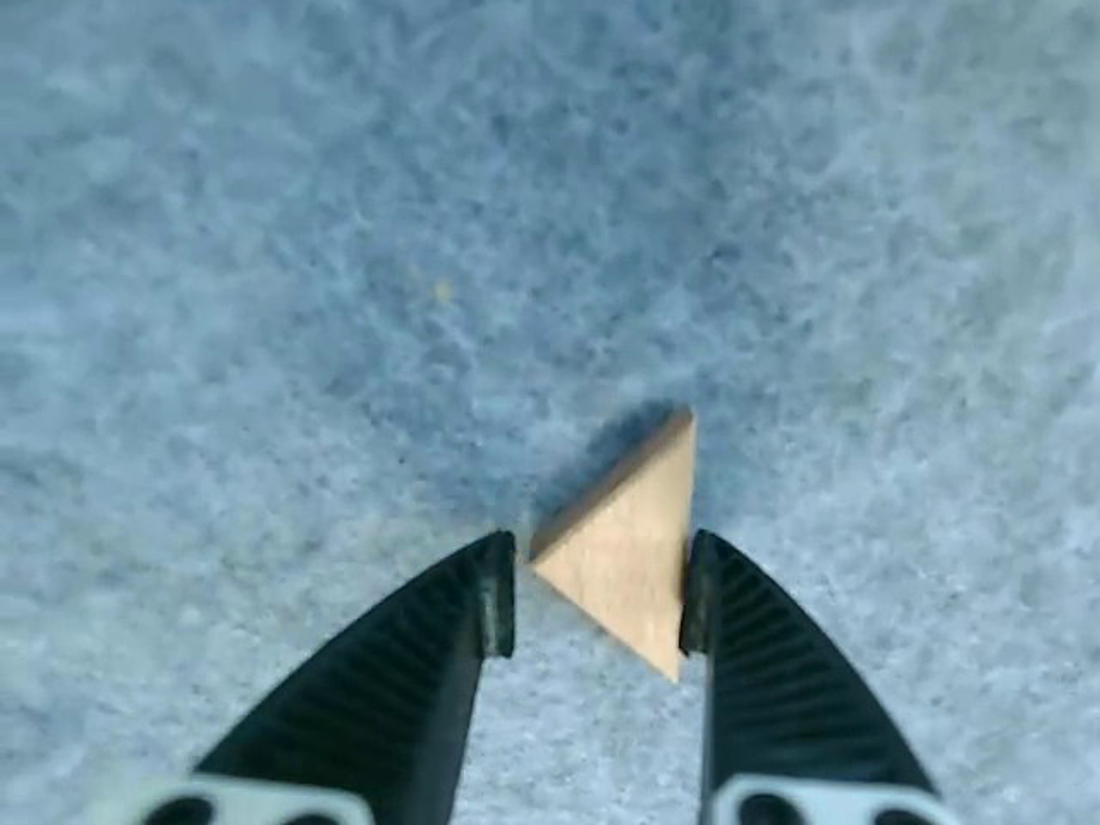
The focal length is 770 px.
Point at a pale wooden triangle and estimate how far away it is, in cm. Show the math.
Pixel: (628, 533)
Edge pixels: (533, 534), (686, 545)
Size in the image = √((686 - 533)² + (545 - 534)²) = 153 px
Real size ≈ 2.4 cm
Distance = focal length · real size / size in the image = 770 · 2.4 / 153 = 12.1 cm
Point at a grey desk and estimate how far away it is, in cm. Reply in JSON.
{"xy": [258, 258], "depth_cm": 10.7}
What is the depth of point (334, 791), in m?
0.08
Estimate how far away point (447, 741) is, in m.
0.09
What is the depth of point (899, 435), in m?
0.12
